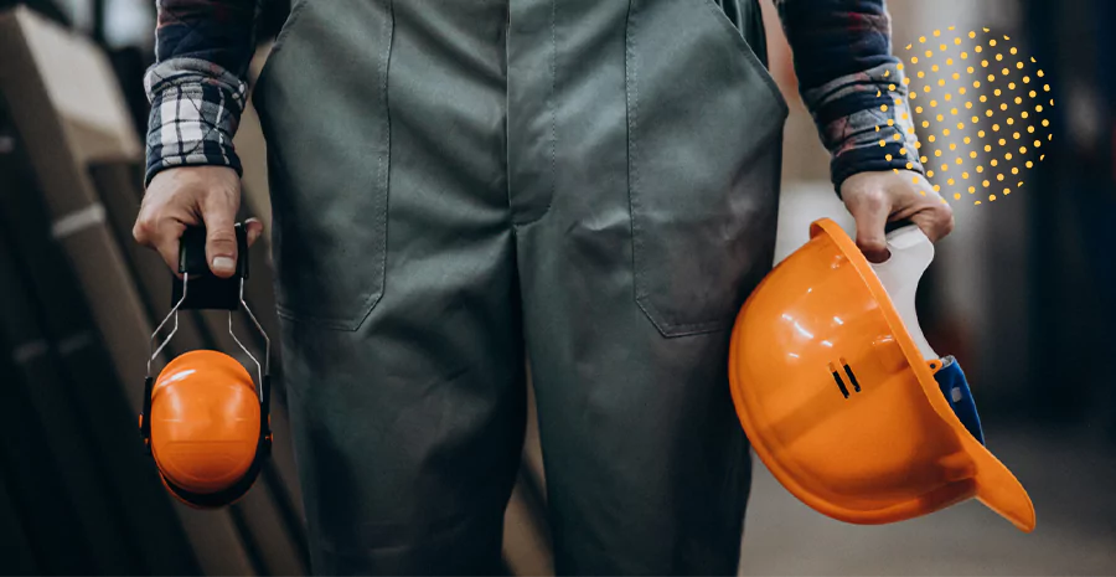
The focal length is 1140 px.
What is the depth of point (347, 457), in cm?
85.1
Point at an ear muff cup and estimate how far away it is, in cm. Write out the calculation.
Pixel: (207, 428)
Edges: (199, 350), (215, 506)
Span in the image = sqrt((215 - 199)^2 + (506 - 350)^2) = 157 px
True span ≈ 11.2 cm
Distance = focal length * true span / span in the image = 1140 * 11.2 / 157 = 81.3 cm
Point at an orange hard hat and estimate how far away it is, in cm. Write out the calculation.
Pixel: (861, 390)
Edges: (779, 266), (1022, 529)
Span in the image = sqrt((1022 - 779)^2 + (529 - 266)^2) = 358 px
True span ≈ 25.1 cm
Distance = focal length * true span / span in the image = 1140 * 25.1 / 358 = 79.9 cm
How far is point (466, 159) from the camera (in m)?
0.814
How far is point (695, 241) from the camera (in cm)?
82.3
